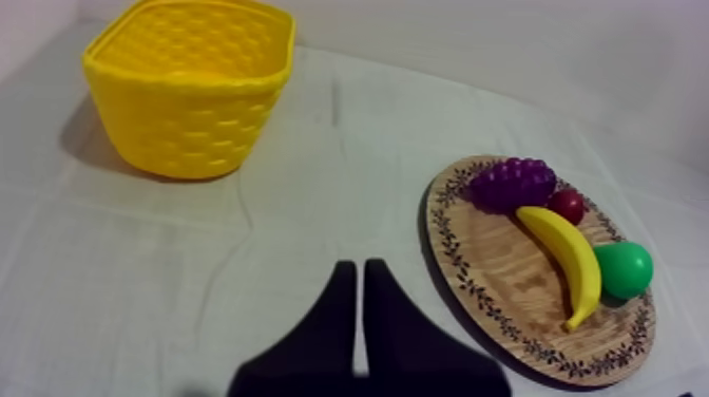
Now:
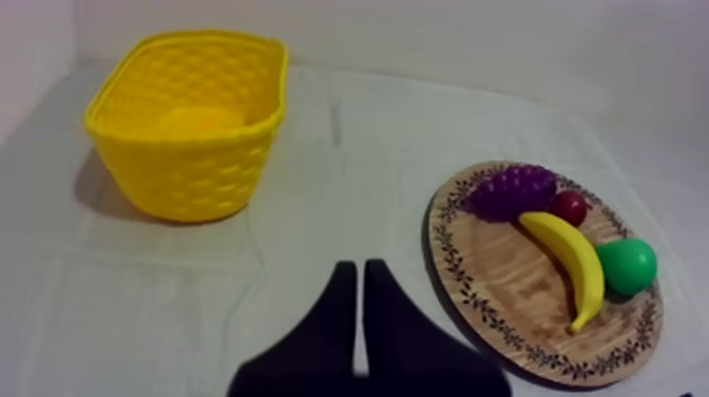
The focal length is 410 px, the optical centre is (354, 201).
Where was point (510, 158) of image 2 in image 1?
[507, 154]
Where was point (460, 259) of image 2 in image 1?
[457, 244]
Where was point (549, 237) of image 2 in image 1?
[546, 233]
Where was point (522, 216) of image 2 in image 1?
[520, 210]
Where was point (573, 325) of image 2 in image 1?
[569, 323]
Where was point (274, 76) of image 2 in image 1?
[281, 43]
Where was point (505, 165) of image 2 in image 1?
[504, 158]
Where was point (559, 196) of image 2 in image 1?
[558, 194]
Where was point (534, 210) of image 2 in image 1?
[533, 205]
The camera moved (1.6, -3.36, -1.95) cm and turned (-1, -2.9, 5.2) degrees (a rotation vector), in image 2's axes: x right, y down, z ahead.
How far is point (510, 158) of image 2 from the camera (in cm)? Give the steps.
In image 1: (507, 154)
Lens distortion: too large to triangulate
Depth ~ 57.1 cm
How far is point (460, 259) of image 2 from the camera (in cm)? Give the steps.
In image 1: (457, 244)
Lens distortion: small
Corrected for the turn = (457, 244) rotated by (1, 2.9, -5.2) degrees = (482, 227)
Shift in y = 227 - 259 = -32 px
Pixels from centre = 227 - 201 = 26 px
Depth = (focal length * move down - pixels from centre * move ahead) / shift = (410 * (-3.36) - 26 * (-1.95)) / (-32) = (-1377.6 - (-50.7)) / (-32) = -1326.9 / (-32) = 41.5 cm
